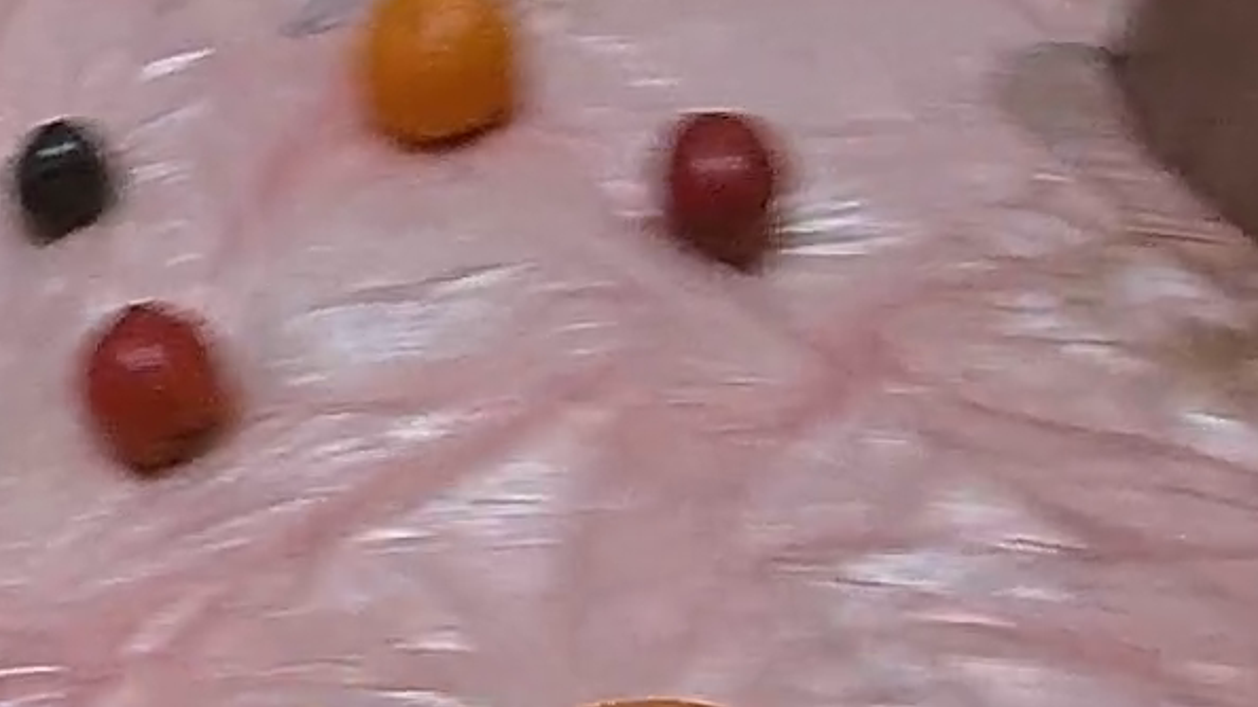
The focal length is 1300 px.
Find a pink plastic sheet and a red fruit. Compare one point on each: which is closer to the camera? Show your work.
Pink plastic sheet: pixel (435, 540), depth: about 24.1 cm
Red fruit: pixel (721, 185), depth: about 27.3 cm
Comparison: 24.1 < 27.3
Closer: pink plastic sheet
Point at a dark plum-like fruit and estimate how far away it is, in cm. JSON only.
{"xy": [64, 180], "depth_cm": 28.6}
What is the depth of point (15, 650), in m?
0.23
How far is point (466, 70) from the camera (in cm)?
30.2
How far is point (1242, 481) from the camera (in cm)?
25.0
